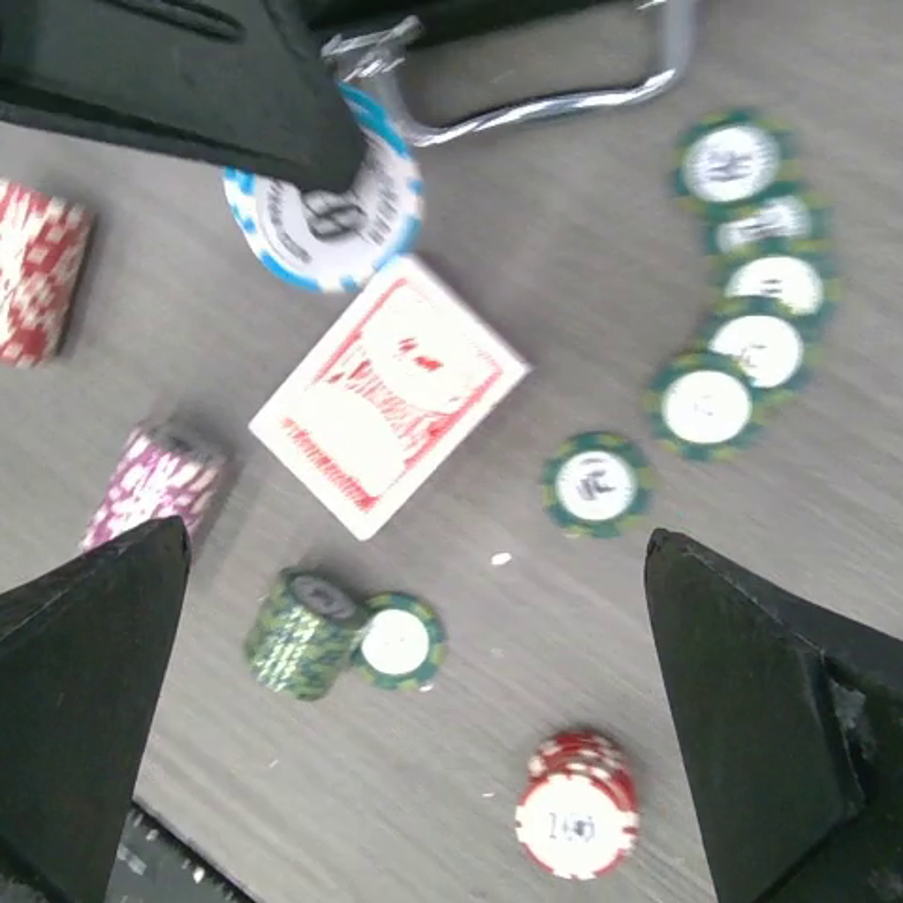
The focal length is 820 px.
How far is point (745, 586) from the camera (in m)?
0.111
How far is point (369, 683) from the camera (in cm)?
33.6
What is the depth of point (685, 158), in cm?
28.9
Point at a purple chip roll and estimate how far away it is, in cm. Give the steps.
Position in the image: (170, 471)
Endpoints: (109, 480), (203, 523)
Size in pixels = sqrt((203 - 109)^2 + (523 - 480)^2) = 103 px
Actual size: about 3.9 cm
Depth = focal length * actual size / size in pixels = 820 * 3.9 / 103 = 31.0 cm
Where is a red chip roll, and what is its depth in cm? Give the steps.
Position in the image: (25, 262)
Endpoints: (0, 361), (42, 195)
Size in pixels = sqrt((42 - 0)^2 + (361 - 195)^2) = 171 px
Actual size: about 6.8 cm
Depth = focal length * actual size / size in pixels = 820 * 6.8 / 171 = 32.6 cm
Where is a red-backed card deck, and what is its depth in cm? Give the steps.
Position in the image: (407, 371)
Endpoints: (303, 481), (468, 308)
Size in pixels = sqrt((468 - 303)^2 + (481 - 308)^2) = 239 px
Actual size: about 9.2 cm
Depth = focal length * actual size / size in pixels = 820 * 9.2 / 239 = 31.6 cm
